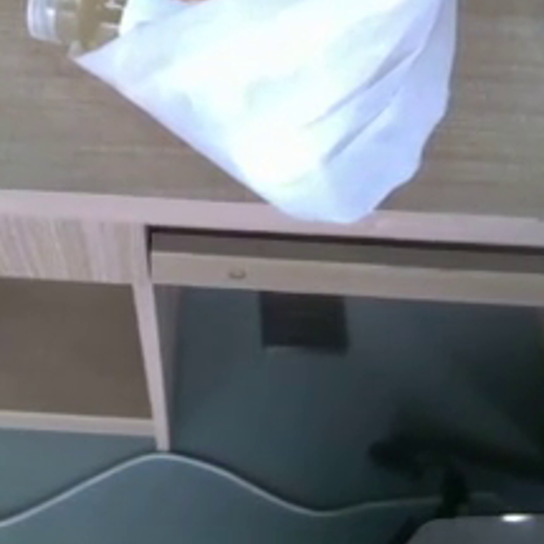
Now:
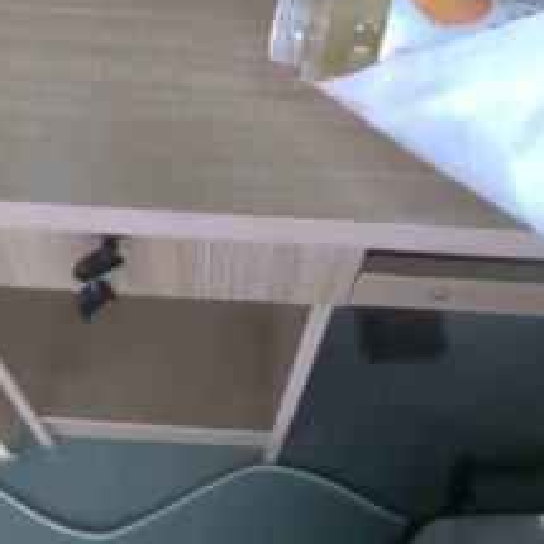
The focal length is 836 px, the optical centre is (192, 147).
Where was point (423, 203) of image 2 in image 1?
[173, 176]
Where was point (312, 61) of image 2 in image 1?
[76, 39]
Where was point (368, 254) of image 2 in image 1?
[148, 230]
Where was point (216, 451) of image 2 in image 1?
[108, 440]
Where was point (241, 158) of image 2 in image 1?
[1, 133]
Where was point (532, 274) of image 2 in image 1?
[320, 250]
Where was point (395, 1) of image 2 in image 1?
out of view
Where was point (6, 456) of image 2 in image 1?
out of view
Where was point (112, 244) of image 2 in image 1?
out of view
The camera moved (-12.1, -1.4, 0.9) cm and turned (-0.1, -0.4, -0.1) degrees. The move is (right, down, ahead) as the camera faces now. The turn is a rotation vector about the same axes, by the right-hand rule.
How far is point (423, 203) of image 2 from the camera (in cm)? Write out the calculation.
In image 1: (173, 176)
Lens distortion: small
Without the rotation = (173, 176) rotated by (0.1, 0.4, 0.1) degrees = (179, 175)
Parallax in x = 179 − 423 = -244 px
Pixels from centre = 179 − 192 = -13 px
Depth = (focal length × move right − pixels from centre × move ahead) ÷ parallax = (836 × (-12.1) − (-13) × 0.9) ÷ (-244) = (-10115.6 − (-11.7)) ÷ (-244) = -10103.9 ÷ (-244) = 41.4 cm
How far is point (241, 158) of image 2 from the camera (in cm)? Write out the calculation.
In image 1: (1, 133)
Lens distortion: small
Without the rotation = (1, 133) rotated by (0.1, 0.4, 0.1) degrees = (7, 131)
Parallax in x = 7 − 241 = -234 px
Pixels from centre = 7 − 192 = -185 px
Depth = (focal length × move right − pixels from centre × move ahead) ÷ parallax = (836 × (-12.1) − (-185) × 0.9) ÷ (-234) = (-10115.6 − (-166.5)) ÷ (-234) = -9949.1 ÷ (-234) = 42.5 cm
